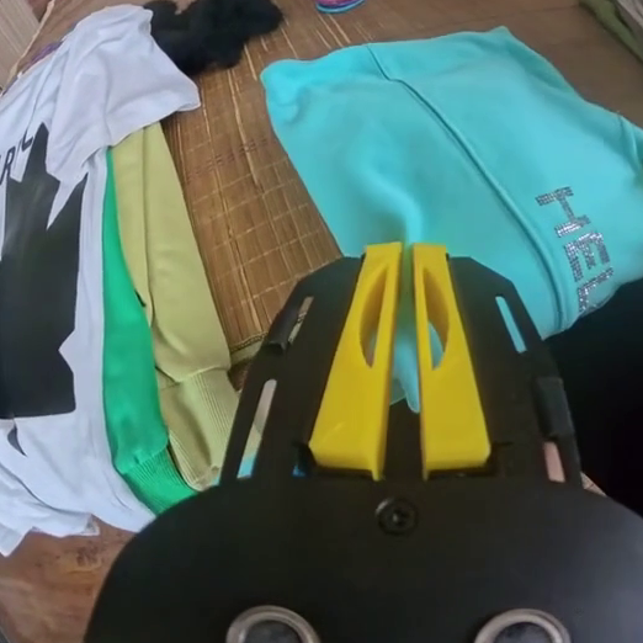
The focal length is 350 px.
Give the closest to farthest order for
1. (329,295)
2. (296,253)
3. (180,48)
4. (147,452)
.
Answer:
1. (329,295)
2. (147,452)
3. (296,253)
4. (180,48)

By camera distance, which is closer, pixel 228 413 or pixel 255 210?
pixel 228 413

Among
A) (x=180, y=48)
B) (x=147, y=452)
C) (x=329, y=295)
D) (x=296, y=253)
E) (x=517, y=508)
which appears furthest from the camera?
(x=180, y=48)

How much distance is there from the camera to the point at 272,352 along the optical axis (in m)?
0.09

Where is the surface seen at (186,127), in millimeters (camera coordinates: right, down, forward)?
(-160, -200, 339)

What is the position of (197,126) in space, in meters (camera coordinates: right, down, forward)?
(-0.145, -0.199, 0.334)

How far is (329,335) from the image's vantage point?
0.09 meters

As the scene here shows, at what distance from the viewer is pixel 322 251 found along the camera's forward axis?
0.26 m

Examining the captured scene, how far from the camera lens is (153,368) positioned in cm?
23.1

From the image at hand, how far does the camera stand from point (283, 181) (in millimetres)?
288

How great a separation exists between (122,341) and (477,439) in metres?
0.24

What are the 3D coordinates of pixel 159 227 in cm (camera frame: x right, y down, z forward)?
(-14.1, -7.2, 28.2)

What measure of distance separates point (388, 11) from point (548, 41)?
0.22m

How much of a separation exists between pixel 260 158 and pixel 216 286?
124 mm

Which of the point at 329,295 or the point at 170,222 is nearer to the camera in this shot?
the point at 329,295

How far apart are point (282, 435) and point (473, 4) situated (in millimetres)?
536

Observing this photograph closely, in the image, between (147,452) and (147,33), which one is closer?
(147,452)

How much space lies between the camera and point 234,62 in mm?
348

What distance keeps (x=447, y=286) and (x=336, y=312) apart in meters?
0.03

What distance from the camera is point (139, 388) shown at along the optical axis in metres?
0.23

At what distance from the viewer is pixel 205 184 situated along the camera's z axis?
31.0cm

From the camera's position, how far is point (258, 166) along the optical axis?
299 millimetres

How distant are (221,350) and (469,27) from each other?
0.44 metres
